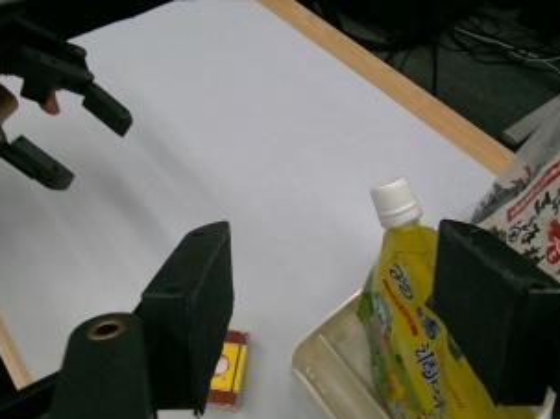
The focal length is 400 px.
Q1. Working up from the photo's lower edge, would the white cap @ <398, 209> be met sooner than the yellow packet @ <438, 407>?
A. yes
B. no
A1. B

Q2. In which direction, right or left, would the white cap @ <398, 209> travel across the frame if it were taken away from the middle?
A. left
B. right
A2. B

